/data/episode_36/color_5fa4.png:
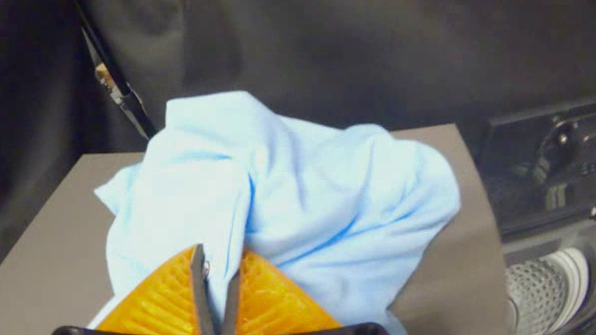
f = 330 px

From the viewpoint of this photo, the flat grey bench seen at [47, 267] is 16.8 cm away.
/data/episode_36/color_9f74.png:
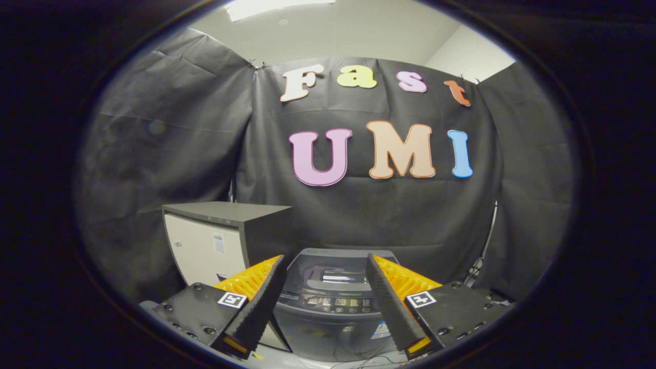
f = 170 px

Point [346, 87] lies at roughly 72.7 cm from the camera.
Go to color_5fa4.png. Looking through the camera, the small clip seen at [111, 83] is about 37.8 cm away.
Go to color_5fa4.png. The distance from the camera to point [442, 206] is 16.1 cm.
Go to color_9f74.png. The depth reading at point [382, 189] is 70.6 cm.
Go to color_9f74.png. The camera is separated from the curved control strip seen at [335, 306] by 30.6 cm.
